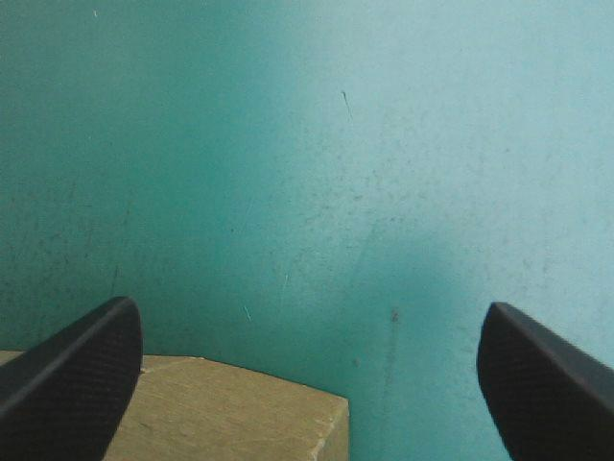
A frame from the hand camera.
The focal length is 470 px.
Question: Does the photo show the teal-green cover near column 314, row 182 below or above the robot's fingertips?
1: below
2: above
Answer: 2: above

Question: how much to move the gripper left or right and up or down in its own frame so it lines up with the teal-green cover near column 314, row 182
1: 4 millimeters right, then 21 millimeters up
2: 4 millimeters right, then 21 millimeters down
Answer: 2: 4 millimeters right, then 21 millimeters down

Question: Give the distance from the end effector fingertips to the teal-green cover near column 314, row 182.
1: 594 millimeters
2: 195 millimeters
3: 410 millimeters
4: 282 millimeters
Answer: 2: 195 millimeters

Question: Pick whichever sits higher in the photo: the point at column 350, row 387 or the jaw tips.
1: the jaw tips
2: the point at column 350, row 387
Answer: 1: the jaw tips

